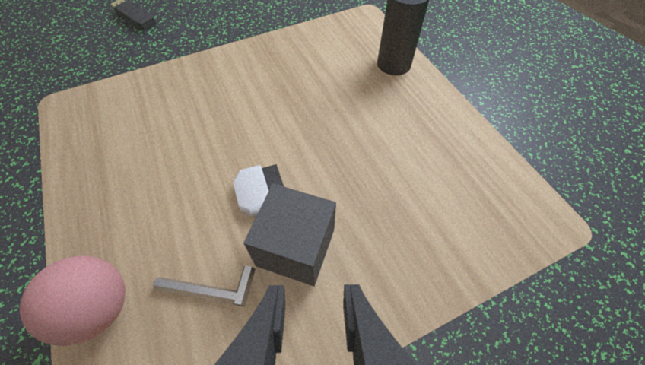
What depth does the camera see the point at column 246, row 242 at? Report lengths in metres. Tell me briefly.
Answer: The depth of the point at column 246, row 242 is 0.171 metres.
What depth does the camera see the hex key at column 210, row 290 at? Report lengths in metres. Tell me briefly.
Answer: The depth of the hex key at column 210, row 290 is 0.189 metres.
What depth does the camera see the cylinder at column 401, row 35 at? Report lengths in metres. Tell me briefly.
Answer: The depth of the cylinder at column 401, row 35 is 0.258 metres.
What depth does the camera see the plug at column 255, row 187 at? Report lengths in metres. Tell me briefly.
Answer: The depth of the plug at column 255, row 187 is 0.220 metres.
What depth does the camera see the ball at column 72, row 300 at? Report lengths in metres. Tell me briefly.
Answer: The depth of the ball at column 72, row 300 is 0.154 metres.
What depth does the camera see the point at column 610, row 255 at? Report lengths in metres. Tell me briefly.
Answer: The depth of the point at column 610, row 255 is 0.207 metres.
